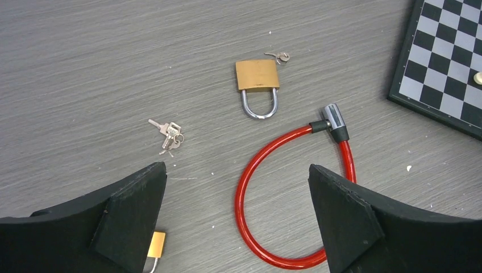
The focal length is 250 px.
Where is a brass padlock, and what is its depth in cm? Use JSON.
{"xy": [256, 72], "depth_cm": 39.1}
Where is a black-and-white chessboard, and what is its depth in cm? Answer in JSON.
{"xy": [436, 89], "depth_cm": 40.8}
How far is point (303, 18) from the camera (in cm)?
45.3
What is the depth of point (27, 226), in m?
0.05
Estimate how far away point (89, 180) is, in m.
0.34
